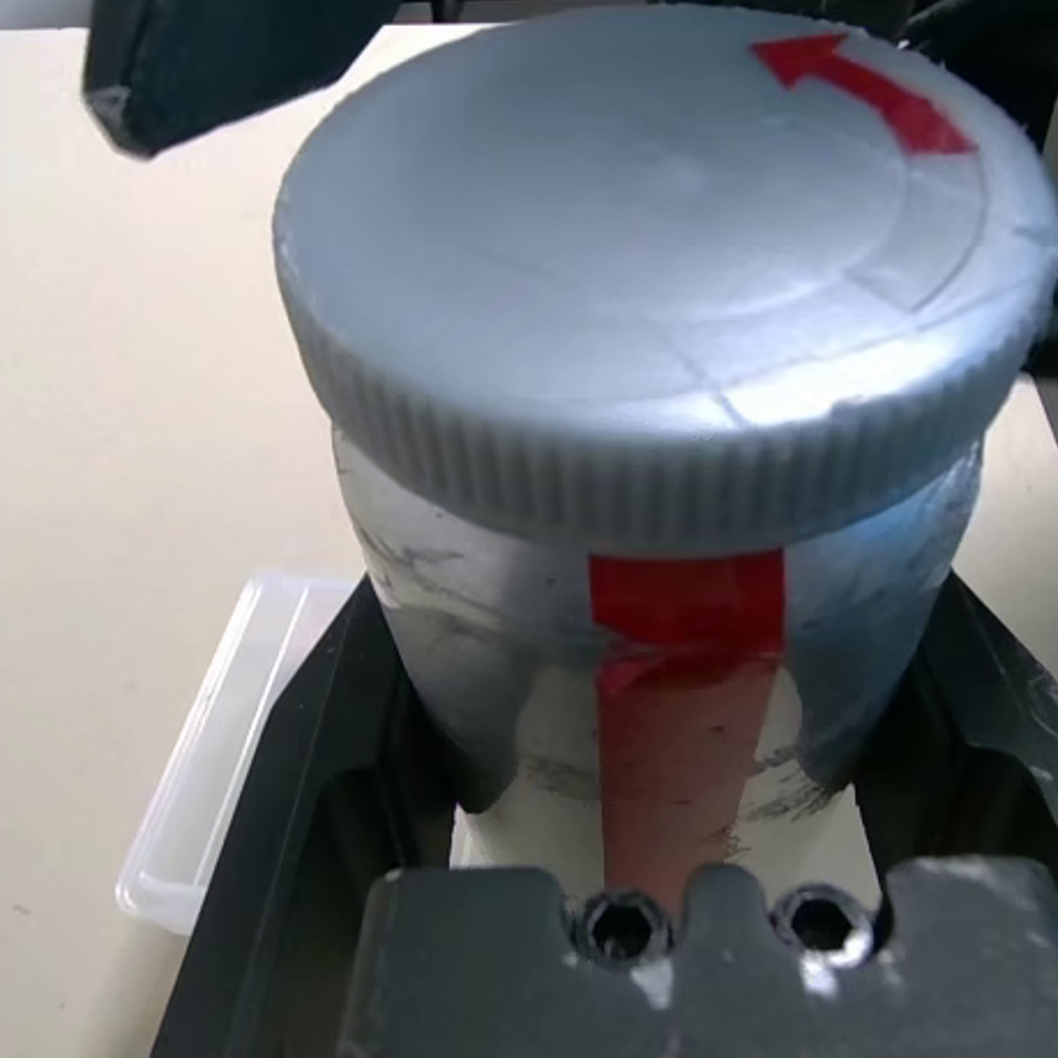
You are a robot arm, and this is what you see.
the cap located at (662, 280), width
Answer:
51 millimeters
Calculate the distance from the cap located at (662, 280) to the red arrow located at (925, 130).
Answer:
26 millimeters
